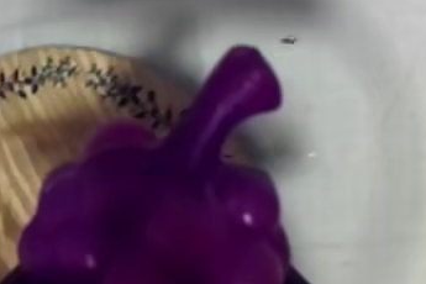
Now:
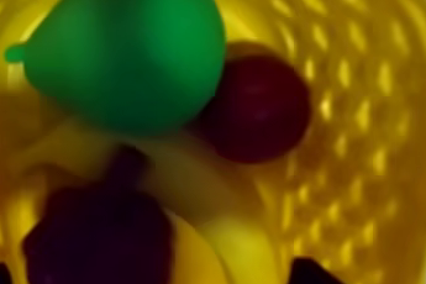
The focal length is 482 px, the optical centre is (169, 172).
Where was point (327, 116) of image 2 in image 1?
out of view
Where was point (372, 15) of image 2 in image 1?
out of view
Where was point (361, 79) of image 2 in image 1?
out of view
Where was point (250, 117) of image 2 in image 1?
out of view
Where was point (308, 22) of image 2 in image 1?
out of view
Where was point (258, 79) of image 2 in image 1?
out of view
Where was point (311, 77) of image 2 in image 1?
out of view
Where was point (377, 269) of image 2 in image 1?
out of view
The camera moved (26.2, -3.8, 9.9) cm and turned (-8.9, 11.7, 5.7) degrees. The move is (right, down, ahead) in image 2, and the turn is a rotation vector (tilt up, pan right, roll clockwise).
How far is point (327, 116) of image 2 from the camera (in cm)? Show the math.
Same point in image 1: out of view, so can't triangulate
Depth ≈ 19.0 cm
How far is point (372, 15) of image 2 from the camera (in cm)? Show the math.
Same point in image 1: out of view, so can't triangulate
Depth ≈ 14.3 cm
